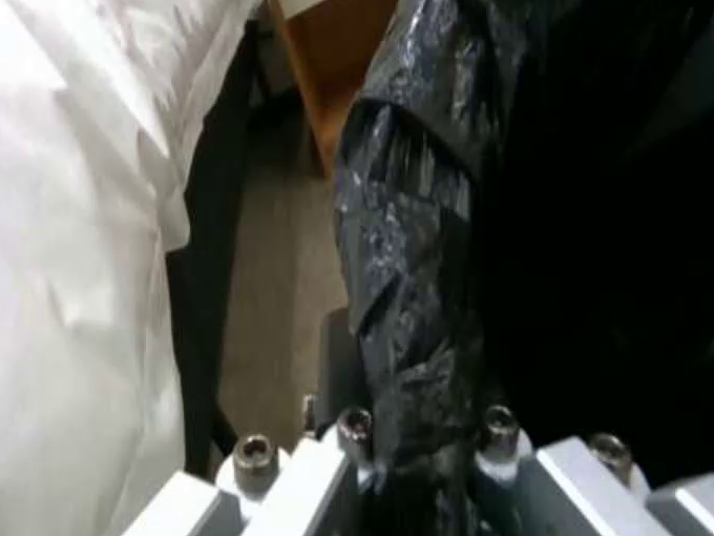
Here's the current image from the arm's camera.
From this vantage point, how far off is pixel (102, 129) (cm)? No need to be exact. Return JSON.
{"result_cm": 35}

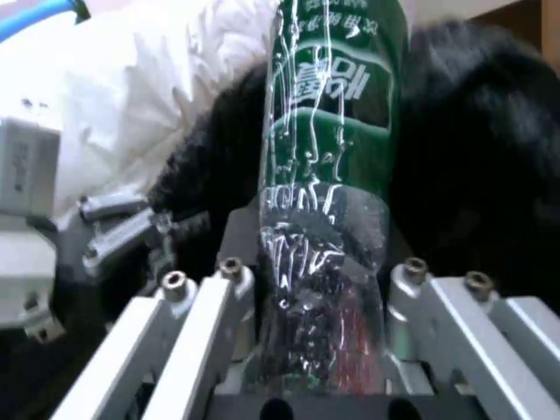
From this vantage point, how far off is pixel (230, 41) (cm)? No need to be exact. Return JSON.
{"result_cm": 62}

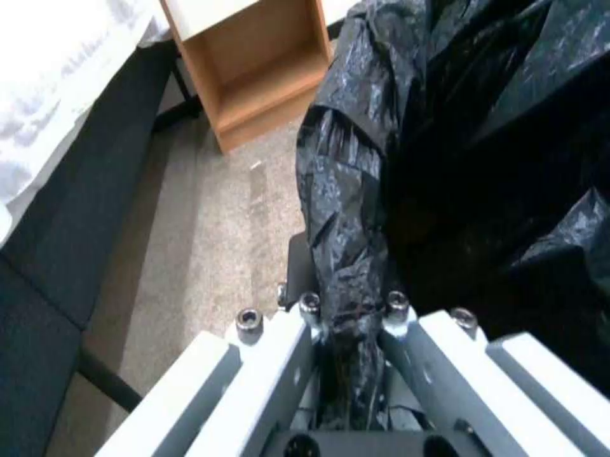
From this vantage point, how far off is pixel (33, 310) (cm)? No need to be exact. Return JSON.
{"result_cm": 35}

